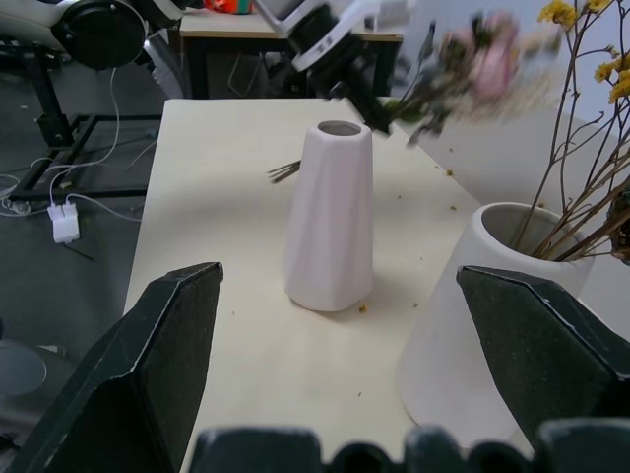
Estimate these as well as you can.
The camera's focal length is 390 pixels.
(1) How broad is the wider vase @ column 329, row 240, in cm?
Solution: Best guess: 5.9 centimeters.
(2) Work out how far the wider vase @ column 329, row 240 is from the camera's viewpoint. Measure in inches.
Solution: Maybe 10.9 inches.
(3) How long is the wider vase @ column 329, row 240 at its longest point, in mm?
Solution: Maybe 141 millimeters.
